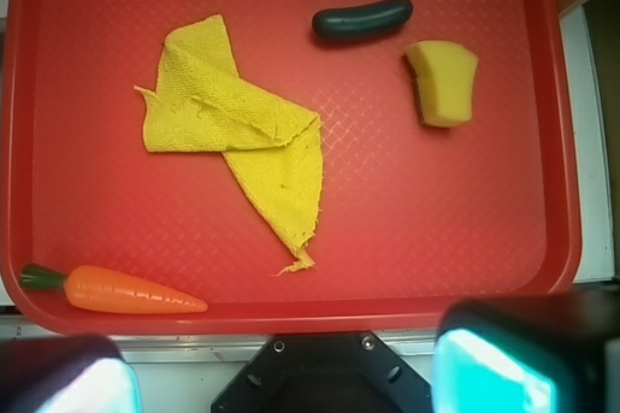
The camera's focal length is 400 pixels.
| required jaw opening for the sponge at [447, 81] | 3.7 cm. |
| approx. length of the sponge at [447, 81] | 5.8 cm. |
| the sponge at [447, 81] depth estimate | 25.7 cm. |
